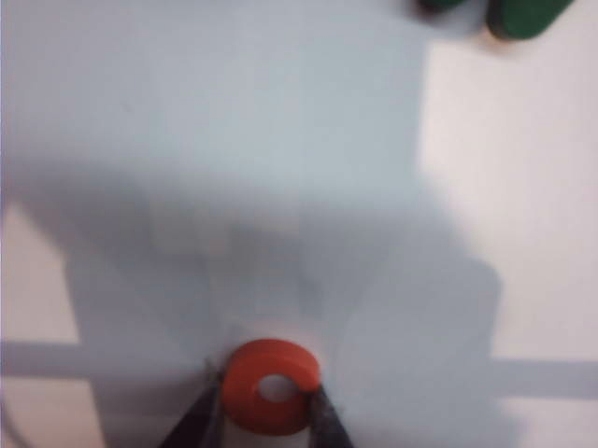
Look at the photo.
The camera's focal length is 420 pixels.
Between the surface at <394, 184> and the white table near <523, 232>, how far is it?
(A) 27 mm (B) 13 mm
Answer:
(A) 27 mm
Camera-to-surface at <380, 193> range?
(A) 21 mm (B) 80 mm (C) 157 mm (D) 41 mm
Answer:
(B) 80 mm
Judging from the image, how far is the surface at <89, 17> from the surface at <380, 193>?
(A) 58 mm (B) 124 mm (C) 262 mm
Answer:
(A) 58 mm
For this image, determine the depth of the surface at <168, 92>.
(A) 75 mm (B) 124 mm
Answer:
(A) 75 mm
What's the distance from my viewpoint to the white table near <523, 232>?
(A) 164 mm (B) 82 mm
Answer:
(B) 82 mm
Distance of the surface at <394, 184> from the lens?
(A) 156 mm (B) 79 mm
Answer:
(B) 79 mm
